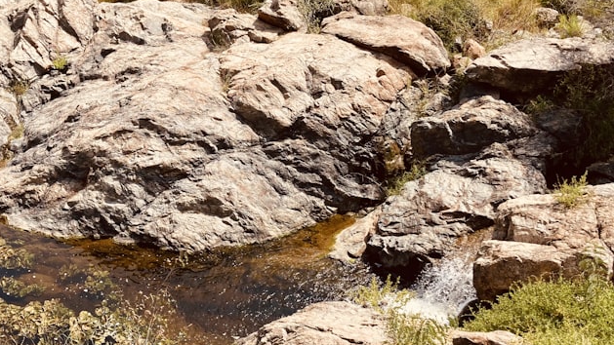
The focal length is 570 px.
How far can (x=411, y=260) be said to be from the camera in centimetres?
678

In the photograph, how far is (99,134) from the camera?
797 centimetres

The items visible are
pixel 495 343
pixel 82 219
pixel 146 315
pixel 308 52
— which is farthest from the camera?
pixel 308 52

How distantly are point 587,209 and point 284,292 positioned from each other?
3.35 m

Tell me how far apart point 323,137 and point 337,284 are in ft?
7.89

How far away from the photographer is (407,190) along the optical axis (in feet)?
24.7

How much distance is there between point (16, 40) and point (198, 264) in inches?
241

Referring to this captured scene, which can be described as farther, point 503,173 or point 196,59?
point 196,59

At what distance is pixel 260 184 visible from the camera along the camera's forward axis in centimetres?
788

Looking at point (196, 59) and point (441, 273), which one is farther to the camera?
point (196, 59)

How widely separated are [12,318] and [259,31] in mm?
6165

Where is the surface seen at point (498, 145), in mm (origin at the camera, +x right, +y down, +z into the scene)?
(2536, -356, 7751)

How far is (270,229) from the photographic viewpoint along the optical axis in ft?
24.6

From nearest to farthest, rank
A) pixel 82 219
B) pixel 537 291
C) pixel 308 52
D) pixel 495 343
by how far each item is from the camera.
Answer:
pixel 495 343 < pixel 537 291 < pixel 82 219 < pixel 308 52

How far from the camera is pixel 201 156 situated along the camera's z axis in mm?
7948

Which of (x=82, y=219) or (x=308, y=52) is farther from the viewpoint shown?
(x=308, y=52)

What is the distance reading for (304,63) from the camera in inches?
349

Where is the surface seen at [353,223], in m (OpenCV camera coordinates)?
(0.63, 0.70, 7.86)

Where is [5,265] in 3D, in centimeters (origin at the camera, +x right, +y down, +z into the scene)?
(-362, 112, 664)

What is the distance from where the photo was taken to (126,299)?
6.28 m

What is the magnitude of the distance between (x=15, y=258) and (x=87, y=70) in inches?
163

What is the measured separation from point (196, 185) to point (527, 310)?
4.46 meters

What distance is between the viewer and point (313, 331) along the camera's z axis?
16.3ft
